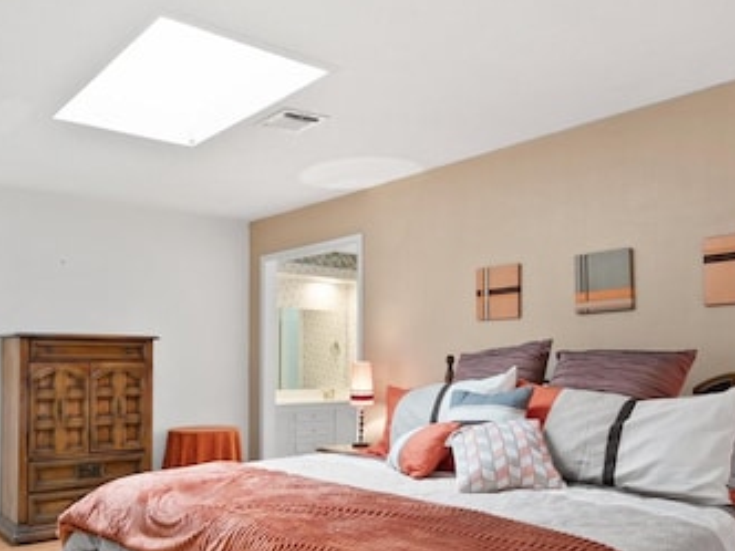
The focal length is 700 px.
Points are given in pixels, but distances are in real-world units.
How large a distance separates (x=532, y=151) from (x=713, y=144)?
99cm

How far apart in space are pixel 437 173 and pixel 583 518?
9.35 feet

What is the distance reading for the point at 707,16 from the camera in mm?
2697

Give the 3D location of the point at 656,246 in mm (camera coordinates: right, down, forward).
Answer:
(1402, -127, 3505)

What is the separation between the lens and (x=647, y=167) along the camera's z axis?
3.58 metres

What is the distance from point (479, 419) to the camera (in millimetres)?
3065

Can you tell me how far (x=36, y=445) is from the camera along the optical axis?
14.6ft

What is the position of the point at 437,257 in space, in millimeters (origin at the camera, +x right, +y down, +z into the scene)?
(443, -99, 4562)

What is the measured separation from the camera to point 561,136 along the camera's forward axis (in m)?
3.96

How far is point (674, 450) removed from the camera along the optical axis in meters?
2.50

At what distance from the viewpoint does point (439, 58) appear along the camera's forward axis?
299 cm

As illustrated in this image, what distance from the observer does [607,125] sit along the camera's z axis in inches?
148

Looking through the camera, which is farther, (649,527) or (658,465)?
(658,465)

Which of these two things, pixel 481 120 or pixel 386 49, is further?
pixel 481 120

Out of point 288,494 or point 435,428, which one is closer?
point 288,494

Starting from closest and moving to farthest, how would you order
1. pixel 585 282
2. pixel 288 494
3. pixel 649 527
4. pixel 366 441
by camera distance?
pixel 649 527
pixel 288 494
pixel 585 282
pixel 366 441

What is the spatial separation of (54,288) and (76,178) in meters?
0.90

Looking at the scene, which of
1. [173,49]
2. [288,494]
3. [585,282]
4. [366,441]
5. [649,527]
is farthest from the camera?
[366,441]

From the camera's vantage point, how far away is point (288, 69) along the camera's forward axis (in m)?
3.13

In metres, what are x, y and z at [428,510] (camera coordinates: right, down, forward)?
(0.20, 0.78, 2.27)

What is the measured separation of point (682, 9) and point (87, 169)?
139 inches

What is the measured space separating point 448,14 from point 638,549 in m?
1.89

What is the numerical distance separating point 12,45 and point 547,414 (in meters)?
2.64
